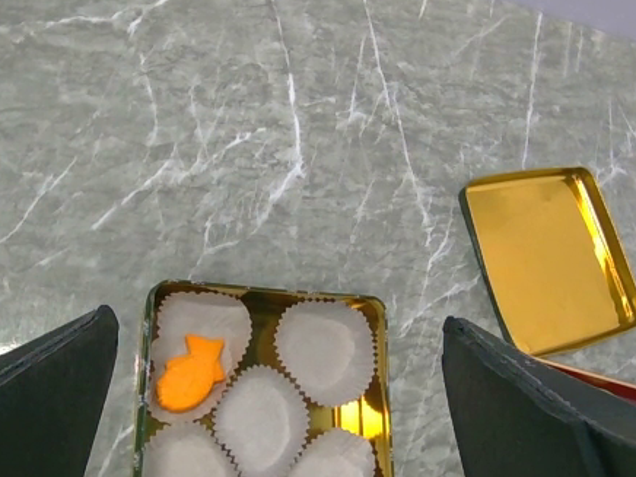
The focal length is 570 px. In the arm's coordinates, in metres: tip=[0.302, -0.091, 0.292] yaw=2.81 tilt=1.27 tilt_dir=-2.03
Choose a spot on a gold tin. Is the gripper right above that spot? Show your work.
Gold tin: at (365, 416)
Spot straight below the gripper: (150, 413)
Gap right in the picture ≈ 0.153 m
Gap up in the picture ≈ 0.005 m
Picture right, in the arm's axes = (cos(yaw), sin(yaw)) = (cos(2.81), sin(2.81)) = (-0.946, 0.326)
Picture up, in the arm's axes = (-sin(yaw), cos(yaw)) = (-0.326, -0.946)
Move = gap right * picture right + gap up * picture up = 0.153 * (-0.946, 0.326) + 0.005 * (-0.326, -0.946) = (-0.146, 0.045) m
Target = tip + move = (0.302, -0.091) + (-0.146, 0.045) = (0.156, -0.046) m
Distance to move = sqrt((-0.146)^2 + 0.045^2) = 0.153 m
Lined up (within 0.02 m)? 0.153 >= 0.02, so no
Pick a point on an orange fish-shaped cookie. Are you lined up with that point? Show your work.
Orange fish-shaped cookie: at (190, 375)
Spot straight below the gripper: (150, 413)
Gap right in the picture ≈ 0.024 m
Gap up in the picture ≈ 0.026 m
Picture right, in the arm's axes = (cos(yaw), sin(yaw)) = (cos(2.81), sin(2.81)) = (-0.946, 0.326)
Picture up, in the arm's axes = (-sin(yaw), cos(yaw)) = (-0.326, -0.946)
Move = gap right * picture right + gap up * picture up = 0.024 * (-0.946, 0.326) + 0.026 * (-0.326, -0.946) = (-0.031, -0.017) m
Target = tip + move = (0.302, -0.091) + (-0.031, -0.017) = (0.271, -0.108) m
Distance to move = sqrt((-0.031)^2 + (-0.017)^2) = 0.035 m
Lined up (within 0.02 m)? 0.035 >= 0.02, so no
